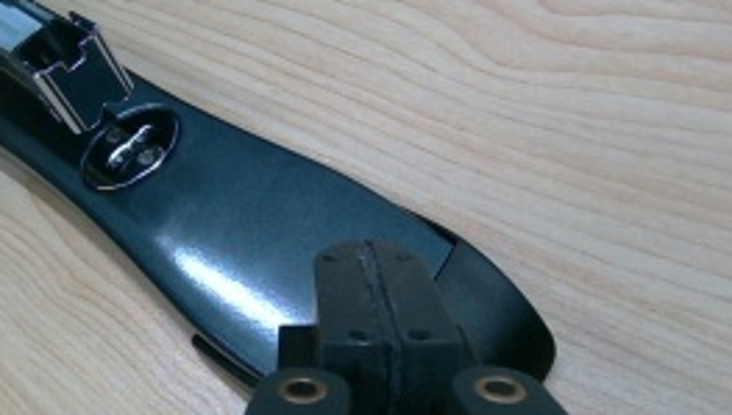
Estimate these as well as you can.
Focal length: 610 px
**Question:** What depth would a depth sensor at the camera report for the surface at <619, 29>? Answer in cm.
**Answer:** 17.1 cm

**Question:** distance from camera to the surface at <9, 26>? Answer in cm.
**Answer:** 14.1 cm

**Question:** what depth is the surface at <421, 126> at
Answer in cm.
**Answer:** 16.1 cm

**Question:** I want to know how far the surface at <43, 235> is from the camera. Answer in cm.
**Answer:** 15.8 cm

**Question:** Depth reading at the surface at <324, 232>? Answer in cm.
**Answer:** 11.4 cm

